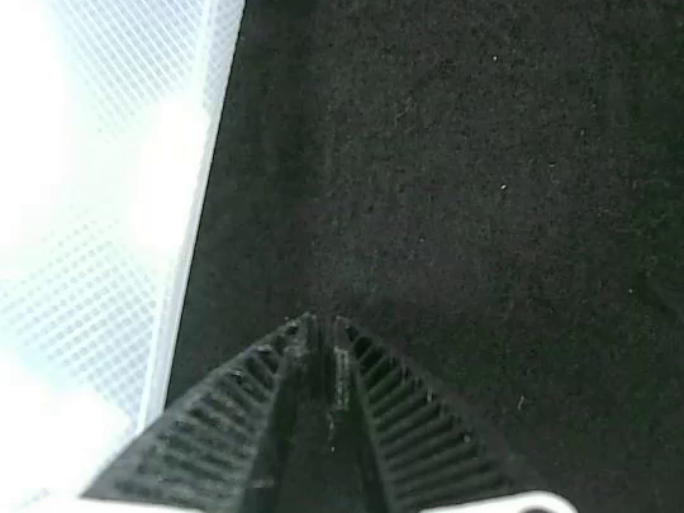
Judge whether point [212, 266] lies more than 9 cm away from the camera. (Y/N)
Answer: Y
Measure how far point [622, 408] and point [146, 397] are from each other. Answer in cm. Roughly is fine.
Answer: 11 cm
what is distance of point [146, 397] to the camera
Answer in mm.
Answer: 132 mm
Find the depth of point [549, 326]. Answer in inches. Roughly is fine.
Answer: 5 in
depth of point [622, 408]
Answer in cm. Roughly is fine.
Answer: 14 cm
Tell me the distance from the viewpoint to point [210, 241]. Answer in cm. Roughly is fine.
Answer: 13 cm
